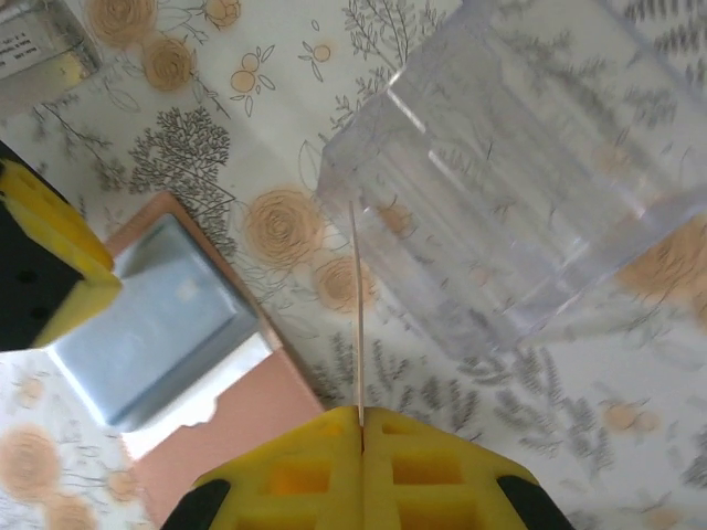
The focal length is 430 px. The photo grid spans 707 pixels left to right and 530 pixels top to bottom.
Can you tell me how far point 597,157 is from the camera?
19.5 cm

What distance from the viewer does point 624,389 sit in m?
0.194

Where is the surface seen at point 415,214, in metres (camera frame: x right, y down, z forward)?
(0.028, -0.024, 0.206)

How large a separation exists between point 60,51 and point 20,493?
0.239 m

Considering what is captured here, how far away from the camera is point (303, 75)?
21.3 cm

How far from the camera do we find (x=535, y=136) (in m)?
0.199

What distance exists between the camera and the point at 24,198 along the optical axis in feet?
0.551

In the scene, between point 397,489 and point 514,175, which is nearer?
point 397,489

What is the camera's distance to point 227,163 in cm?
21.9

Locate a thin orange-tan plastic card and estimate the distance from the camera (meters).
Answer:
(358,320), 0.193 meters

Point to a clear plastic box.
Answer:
(519, 188)

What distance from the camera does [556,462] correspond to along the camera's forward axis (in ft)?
0.650

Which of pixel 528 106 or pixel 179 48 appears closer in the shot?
pixel 528 106

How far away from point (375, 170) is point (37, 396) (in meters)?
0.220

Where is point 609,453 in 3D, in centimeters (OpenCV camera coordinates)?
(11.5, 8.6, 19.5)

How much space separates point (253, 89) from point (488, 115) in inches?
4.59

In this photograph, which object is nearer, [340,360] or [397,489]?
[397,489]

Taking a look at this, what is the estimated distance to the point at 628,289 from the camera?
0.635ft

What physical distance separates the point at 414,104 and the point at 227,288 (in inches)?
4.97
